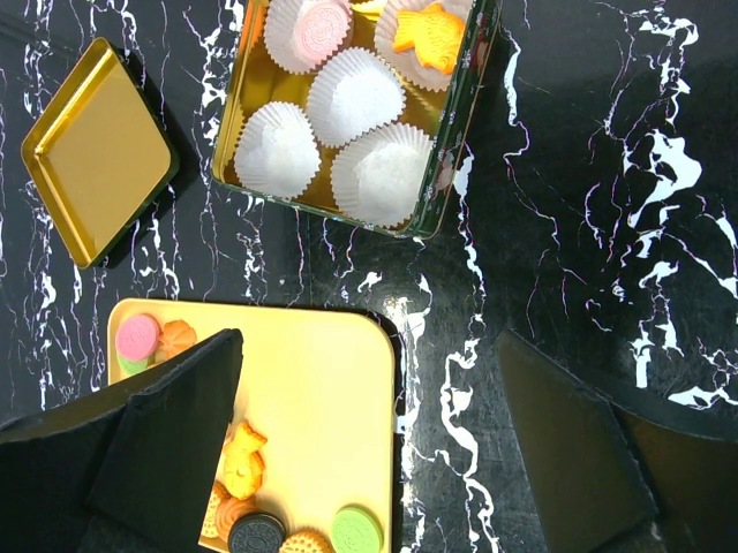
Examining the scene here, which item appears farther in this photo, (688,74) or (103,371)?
(103,371)

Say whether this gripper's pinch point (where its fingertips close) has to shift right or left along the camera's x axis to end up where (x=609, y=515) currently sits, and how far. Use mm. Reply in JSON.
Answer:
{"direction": "right", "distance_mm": 44}

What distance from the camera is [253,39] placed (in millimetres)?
334

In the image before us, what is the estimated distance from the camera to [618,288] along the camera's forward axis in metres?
0.278

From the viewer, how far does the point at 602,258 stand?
0.281 metres

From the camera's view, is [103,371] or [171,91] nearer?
[171,91]

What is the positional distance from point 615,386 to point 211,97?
0.415m

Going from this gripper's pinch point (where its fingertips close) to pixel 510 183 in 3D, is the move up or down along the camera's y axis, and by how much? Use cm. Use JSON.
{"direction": "up", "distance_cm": 8.5}

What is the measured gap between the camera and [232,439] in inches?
15.73

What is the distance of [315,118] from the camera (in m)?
0.330

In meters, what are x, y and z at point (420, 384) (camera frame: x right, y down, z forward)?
(0.034, 0.076, 0.333)

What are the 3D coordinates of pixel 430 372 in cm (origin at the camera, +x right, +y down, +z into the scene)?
(4.2, 6.6, 32.9)

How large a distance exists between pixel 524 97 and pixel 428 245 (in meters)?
0.118

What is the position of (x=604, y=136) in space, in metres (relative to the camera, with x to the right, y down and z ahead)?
(0.144, -0.090, 0.279)

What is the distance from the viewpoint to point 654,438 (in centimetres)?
6.7

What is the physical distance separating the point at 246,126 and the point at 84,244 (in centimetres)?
25.8

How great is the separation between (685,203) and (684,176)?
0.016 metres

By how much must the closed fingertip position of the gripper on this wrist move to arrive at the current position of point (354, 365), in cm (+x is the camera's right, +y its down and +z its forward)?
(-1.3, 4.6, 20.1)

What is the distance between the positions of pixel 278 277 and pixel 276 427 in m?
0.129

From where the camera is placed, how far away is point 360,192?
1.096 ft

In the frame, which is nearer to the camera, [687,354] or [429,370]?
[687,354]

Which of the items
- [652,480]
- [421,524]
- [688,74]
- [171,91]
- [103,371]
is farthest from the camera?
[103,371]

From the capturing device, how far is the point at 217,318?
1.333ft

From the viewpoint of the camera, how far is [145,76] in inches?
17.31

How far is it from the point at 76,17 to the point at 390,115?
0.415 meters

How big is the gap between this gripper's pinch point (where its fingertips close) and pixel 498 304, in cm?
18.1

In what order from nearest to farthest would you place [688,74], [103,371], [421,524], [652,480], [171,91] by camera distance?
[652,480], [688,74], [421,524], [171,91], [103,371]
